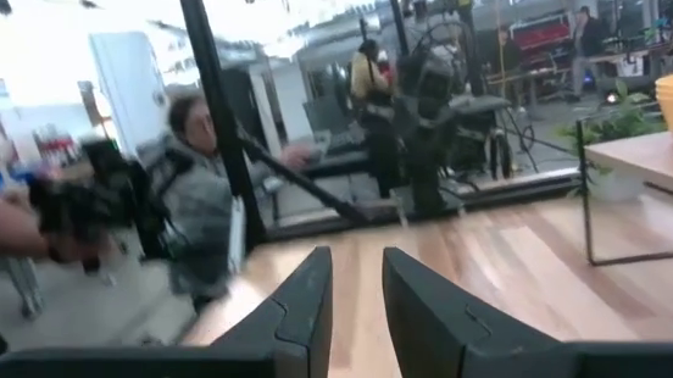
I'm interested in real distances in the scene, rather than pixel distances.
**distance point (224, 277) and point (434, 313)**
Just about 0.680 meters.

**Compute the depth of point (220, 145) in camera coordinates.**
Roughly 0.774 meters from the viewpoint.

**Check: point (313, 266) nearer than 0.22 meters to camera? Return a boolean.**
true

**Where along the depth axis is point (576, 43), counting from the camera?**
It's about 3.498 meters away.

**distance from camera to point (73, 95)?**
3.664 meters or so.

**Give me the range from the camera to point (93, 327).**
Roughly 2.458 meters from the viewpoint.

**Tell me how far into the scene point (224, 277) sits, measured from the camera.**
That's 0.700 meters.

